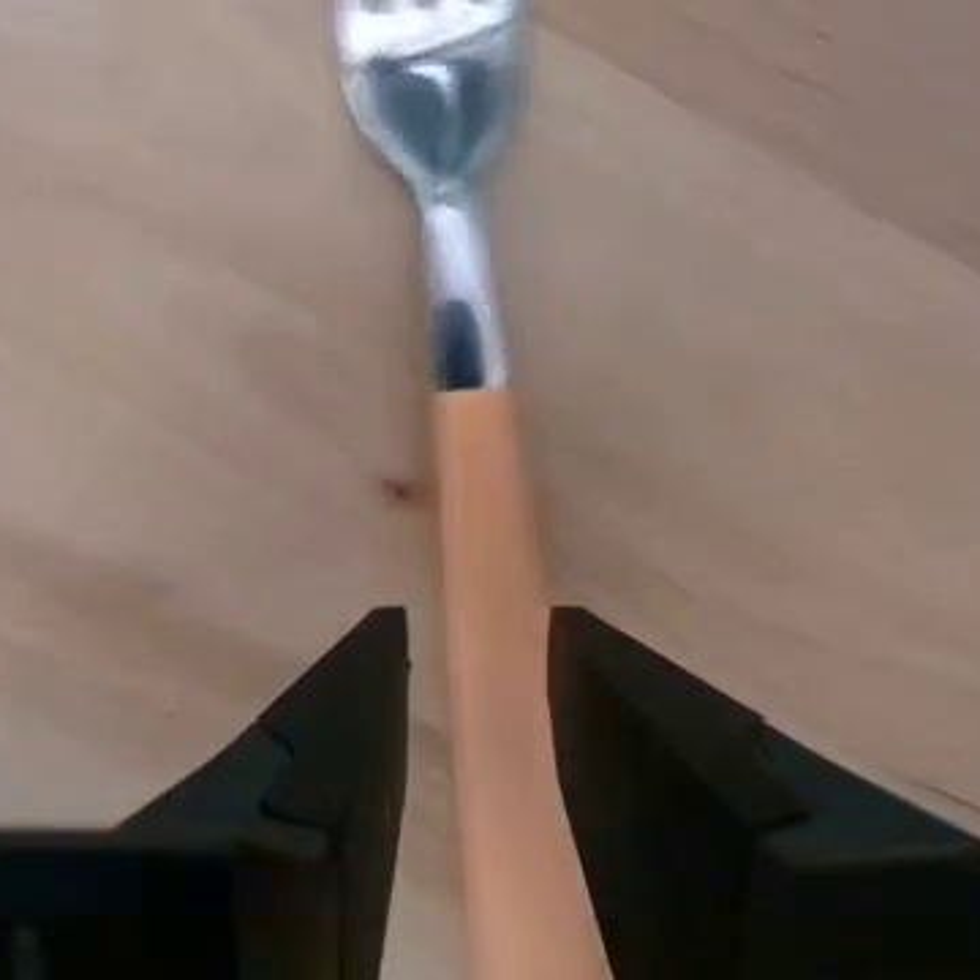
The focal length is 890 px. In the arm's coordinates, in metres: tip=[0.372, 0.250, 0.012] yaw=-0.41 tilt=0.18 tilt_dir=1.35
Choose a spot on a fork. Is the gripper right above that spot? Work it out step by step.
Fork: pixel (469, 518)
Spot straight below the gripper: (478, 603)
Gap right in the picture ≈ -0.002 m
Gap up in the picture ≈ 0.012 m
Picture right, in the arm's axes = (cos(yaw), sin(yaw)) = (cos(-0.41), sin(-0.41)) = (0.917, -0.399)
Picture up, in the arm's axes = (-sin(yaw), cos(yaw)) = (0.399, 0.917)
Move = gap right × picture right + gap up × picture up = -0.002 × (0.917, -0.399) + 0.012 × (0.399, 0.917) = (0.003, 0.012) m
Target = tip + move = (0.372, 0.250) + (0.003, 0.012) = (0.375, 0.262) m
Length of the move = √(0.003² + 0.012²) = 0.012 m
Lined up (within 0.02 m)? 0.012 < 0.02, so yes
